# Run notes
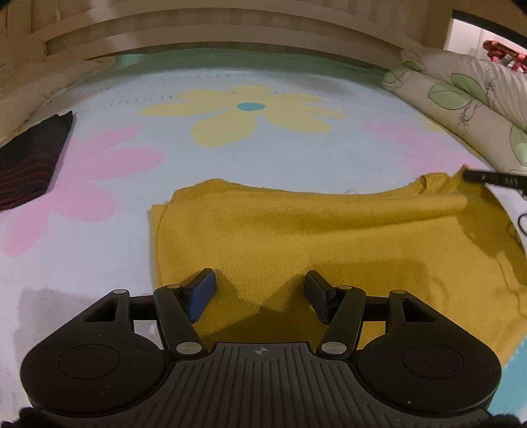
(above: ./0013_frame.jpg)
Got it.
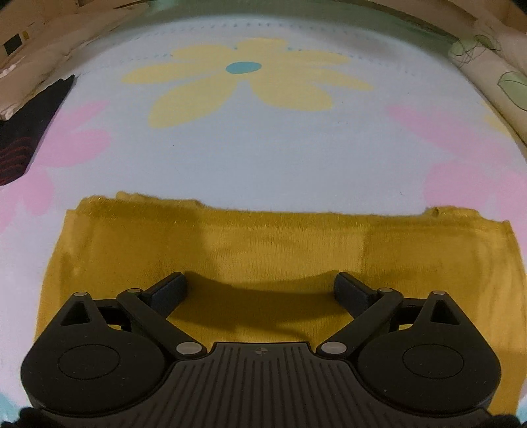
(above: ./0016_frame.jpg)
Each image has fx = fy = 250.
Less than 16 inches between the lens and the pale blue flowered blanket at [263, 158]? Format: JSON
{"estimate": true}

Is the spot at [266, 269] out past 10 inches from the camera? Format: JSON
{"estimate": false}

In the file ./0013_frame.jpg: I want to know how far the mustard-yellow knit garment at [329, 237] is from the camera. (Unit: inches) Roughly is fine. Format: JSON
{"estimate_in": 7}

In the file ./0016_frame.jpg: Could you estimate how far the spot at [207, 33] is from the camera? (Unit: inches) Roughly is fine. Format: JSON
{"estimate_in": 14}

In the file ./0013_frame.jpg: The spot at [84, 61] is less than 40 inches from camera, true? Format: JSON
{"estimate": true}

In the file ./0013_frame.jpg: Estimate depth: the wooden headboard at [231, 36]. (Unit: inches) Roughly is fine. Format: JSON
{"estimate_in": 27}

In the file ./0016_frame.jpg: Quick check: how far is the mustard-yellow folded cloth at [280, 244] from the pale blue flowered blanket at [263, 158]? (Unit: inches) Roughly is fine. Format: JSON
{"estimate_in": 3}

